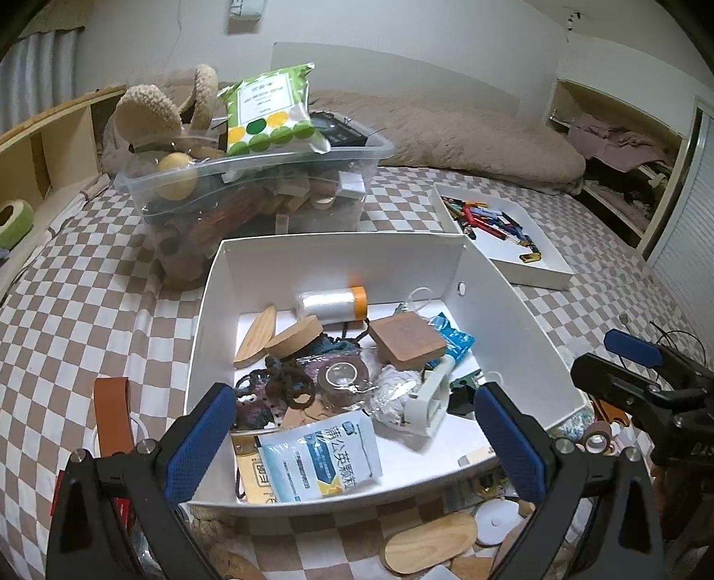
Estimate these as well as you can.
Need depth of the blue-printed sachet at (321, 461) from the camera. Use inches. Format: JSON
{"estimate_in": 7.6}
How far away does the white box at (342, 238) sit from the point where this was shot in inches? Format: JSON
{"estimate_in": 12.7}
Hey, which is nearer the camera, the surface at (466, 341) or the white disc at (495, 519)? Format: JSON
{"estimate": "white disc at (495, 519)"}
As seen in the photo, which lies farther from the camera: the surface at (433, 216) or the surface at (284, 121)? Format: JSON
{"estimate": "surface at (433, 216)"}
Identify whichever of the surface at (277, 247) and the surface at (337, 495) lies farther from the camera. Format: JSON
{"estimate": "surface at (277, 247)"}
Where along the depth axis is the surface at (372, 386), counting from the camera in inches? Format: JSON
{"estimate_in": 10.2}
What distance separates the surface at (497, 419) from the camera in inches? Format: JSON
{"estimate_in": 3.4}
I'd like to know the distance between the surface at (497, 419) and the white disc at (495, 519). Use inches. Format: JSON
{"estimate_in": 8.8}
